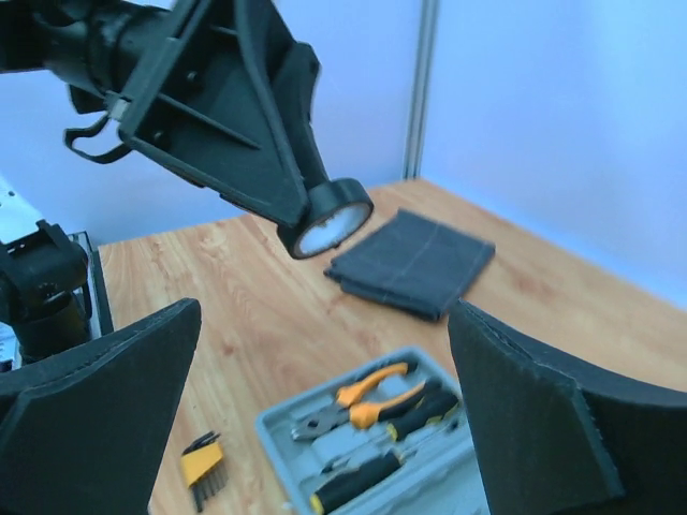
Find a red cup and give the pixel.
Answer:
I can't see the red cup here.
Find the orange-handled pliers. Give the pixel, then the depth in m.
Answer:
x=360, y=397, 0.418 m
